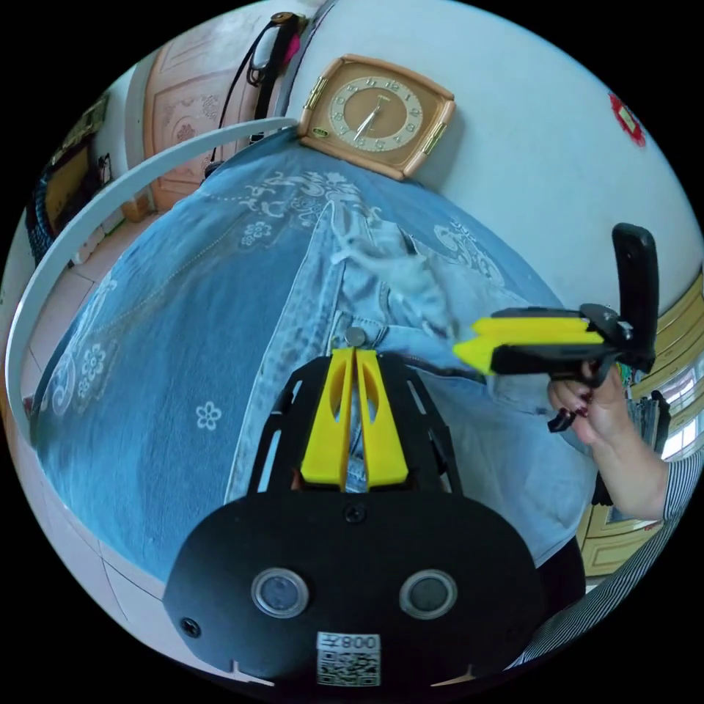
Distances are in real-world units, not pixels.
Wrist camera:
direct distance the spot at (208, 492)–the spot at (182, 374) - 11.3 cm.
farther from lens, the spot at (208, 238) or the spot at (208, 492) - The spot at (208, 238).
the spot at (374, 194) distance from lens - 42.2 cm.
depth at the spot at (290, 246) - 26.6 cm.
